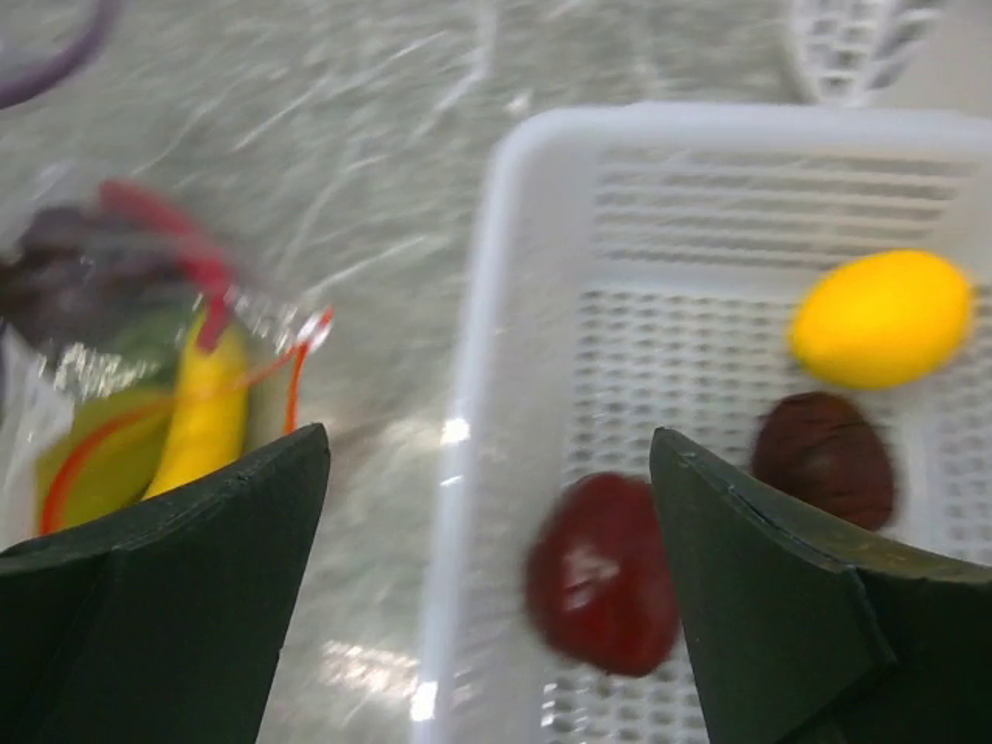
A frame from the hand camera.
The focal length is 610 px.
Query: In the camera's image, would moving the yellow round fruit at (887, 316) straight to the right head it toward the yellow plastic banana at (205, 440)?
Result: no
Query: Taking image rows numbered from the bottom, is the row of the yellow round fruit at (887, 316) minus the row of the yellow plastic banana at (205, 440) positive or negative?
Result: positive
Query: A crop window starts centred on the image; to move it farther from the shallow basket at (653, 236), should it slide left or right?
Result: left
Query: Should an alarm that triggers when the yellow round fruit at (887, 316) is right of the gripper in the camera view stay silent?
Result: no
